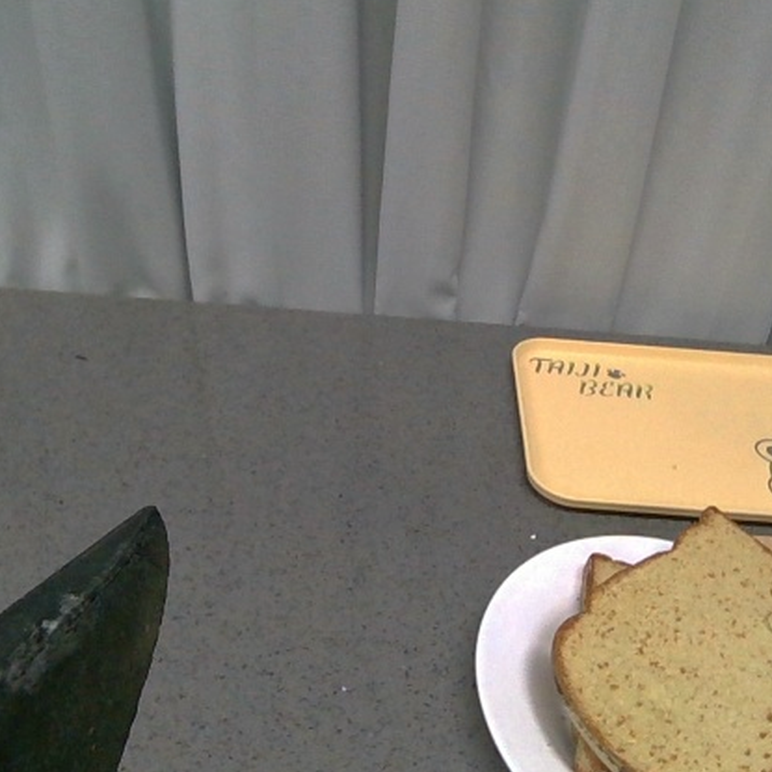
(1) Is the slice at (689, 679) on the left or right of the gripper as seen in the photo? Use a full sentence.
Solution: To center on the slice at (689, 679), the arm must translate right.
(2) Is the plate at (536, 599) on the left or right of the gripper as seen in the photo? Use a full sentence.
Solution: To center on the plate at (536, 599), the arm must translate right.
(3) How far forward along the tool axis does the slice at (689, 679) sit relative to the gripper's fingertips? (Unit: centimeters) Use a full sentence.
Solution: The gripper's remaining advance to be level with the slice at (689, 679) is 14.7 cm.
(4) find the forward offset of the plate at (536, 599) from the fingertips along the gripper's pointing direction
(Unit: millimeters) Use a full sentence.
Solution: Ignoring sideways offset, the plate at (536, 599) is ahead of the fingertips along the approach axis by 225 mm.
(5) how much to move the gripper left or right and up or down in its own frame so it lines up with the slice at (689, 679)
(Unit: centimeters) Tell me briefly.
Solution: Go 11.9 cm right and 21.2 cm down.
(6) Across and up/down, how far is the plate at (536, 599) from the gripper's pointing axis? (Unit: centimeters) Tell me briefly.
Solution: You'd move 6.4 cm right and 23.9 cm down.
